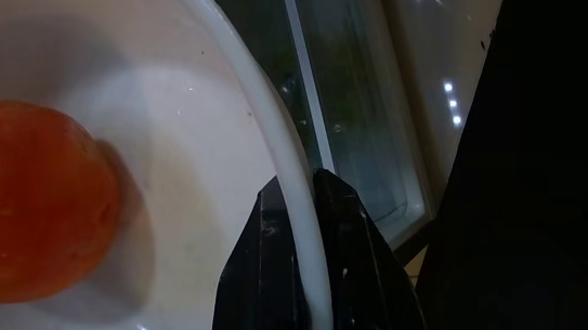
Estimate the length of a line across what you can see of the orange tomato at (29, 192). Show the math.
Actual span ≈ 5.9 cm
Endpoints: (29, 103), (29, 301)
Span in pixels = 301 - 103 = 198 px
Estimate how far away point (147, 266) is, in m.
0.147
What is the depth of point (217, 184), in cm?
12.8
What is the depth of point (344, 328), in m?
0.063
